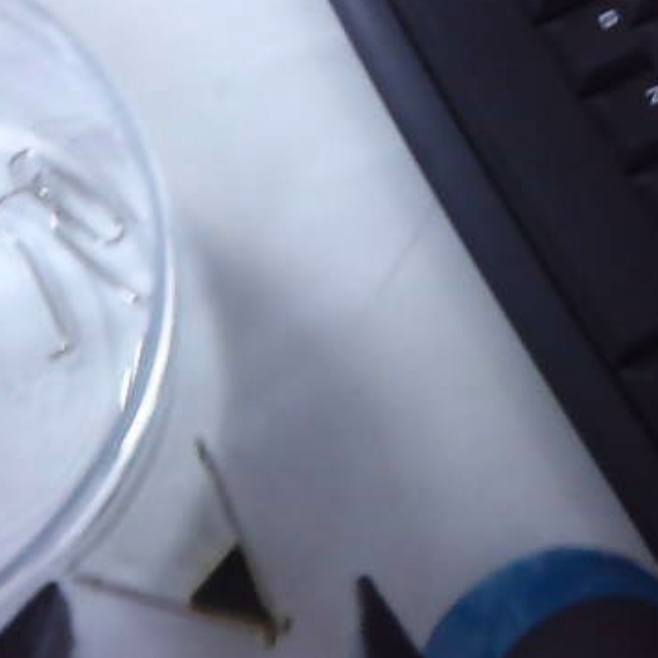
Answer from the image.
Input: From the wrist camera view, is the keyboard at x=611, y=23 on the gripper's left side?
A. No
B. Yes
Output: A
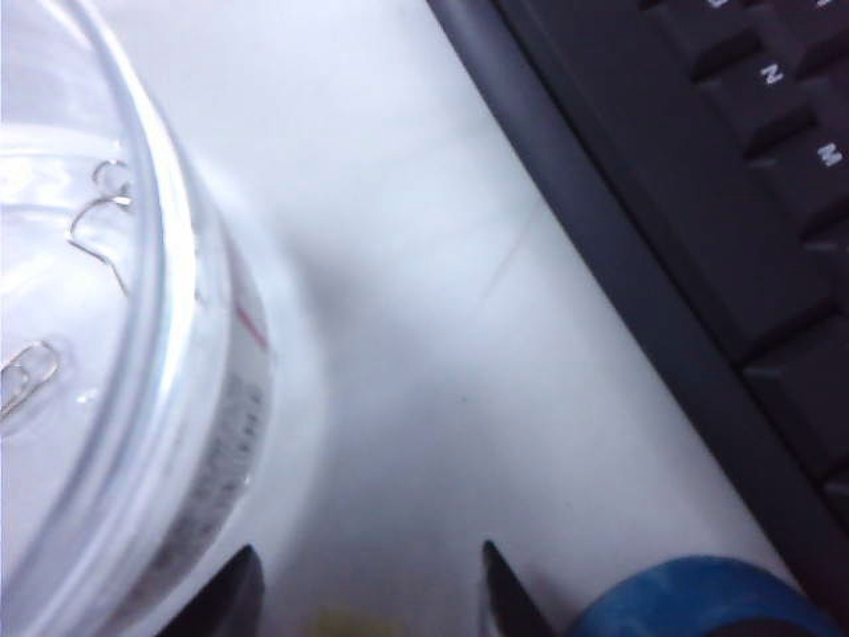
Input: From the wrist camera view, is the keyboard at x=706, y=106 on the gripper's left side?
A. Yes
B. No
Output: B
